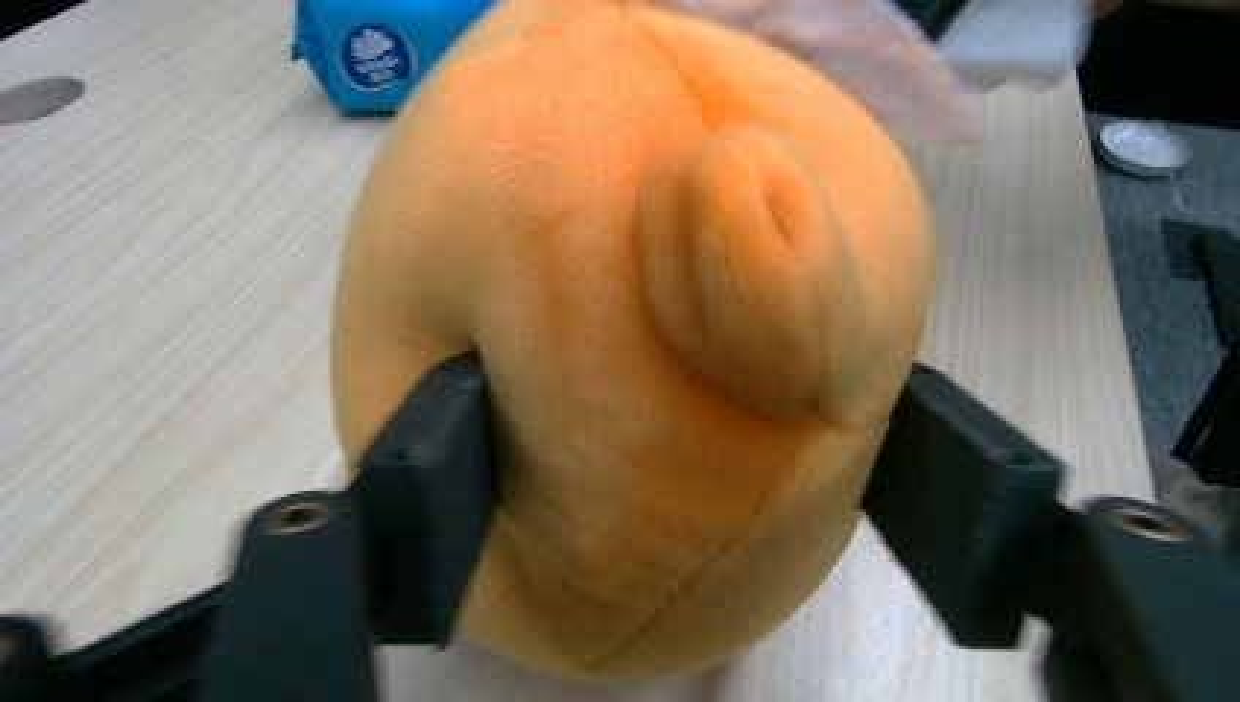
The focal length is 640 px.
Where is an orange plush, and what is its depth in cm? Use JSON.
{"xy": [644, 217], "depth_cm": 7.2}
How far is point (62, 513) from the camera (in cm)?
18.2
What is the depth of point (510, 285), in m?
0.077
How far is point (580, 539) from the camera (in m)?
0.082
